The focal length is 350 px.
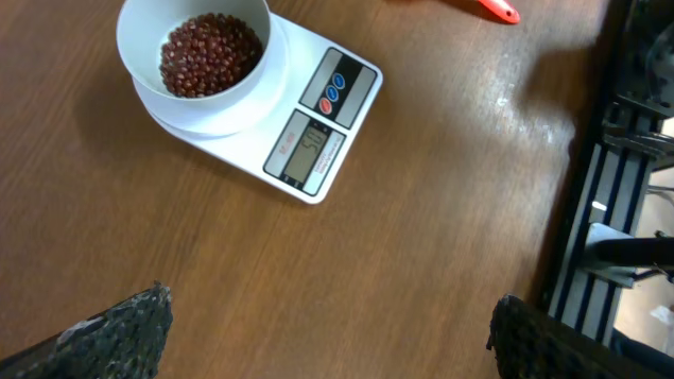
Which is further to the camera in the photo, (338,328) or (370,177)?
(370,177)

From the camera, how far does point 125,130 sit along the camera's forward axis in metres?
0.341

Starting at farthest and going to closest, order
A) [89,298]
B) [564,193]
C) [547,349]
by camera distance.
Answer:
1. [564,193]
2. [89,298]
3. [547,349]

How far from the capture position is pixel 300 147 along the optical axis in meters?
0.324

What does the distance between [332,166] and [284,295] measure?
0.128 metres

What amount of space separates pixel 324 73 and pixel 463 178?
17.3 cm

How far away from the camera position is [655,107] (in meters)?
0.340

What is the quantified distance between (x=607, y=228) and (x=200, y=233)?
38.4cm

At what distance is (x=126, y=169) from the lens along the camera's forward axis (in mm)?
334

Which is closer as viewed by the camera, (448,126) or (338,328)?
(338,328)

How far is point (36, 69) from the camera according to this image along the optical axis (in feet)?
1.144

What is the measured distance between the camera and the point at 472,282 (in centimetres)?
32.7

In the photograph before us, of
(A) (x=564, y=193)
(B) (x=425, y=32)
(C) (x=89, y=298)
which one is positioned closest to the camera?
(C) (x=89, y=298)

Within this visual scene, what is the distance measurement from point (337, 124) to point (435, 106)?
0.356ft

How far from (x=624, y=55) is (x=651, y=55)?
2.2 centimetres

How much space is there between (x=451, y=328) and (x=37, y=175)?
1.381 feet

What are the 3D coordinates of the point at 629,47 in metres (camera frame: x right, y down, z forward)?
(0.302, -0.147, 0.351)

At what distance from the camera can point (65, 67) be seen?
35.0 cm

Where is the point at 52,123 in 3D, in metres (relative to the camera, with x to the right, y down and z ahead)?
(-0.283, -0.066, 0.339)

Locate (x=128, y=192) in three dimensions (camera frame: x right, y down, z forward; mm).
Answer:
(-200, 3, 330)

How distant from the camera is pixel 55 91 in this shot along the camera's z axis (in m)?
0.345

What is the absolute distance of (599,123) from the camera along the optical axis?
0.348 m

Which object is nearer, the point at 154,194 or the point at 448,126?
the point at 154,194
